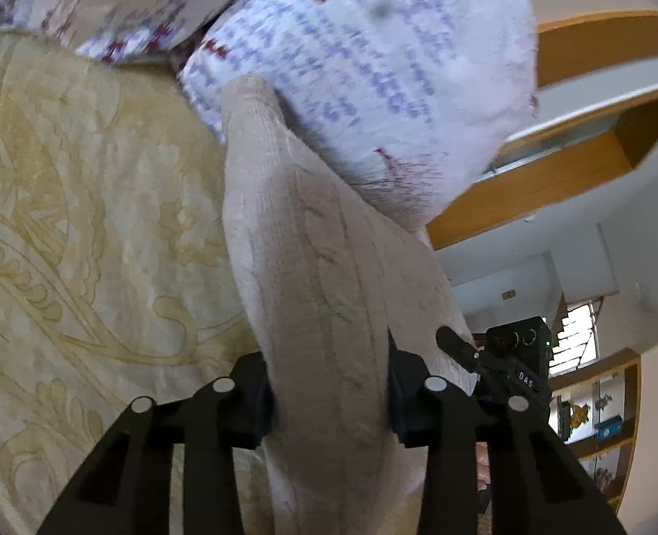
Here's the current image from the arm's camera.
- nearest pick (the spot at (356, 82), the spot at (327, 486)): spot at (327, 486)
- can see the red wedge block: N.
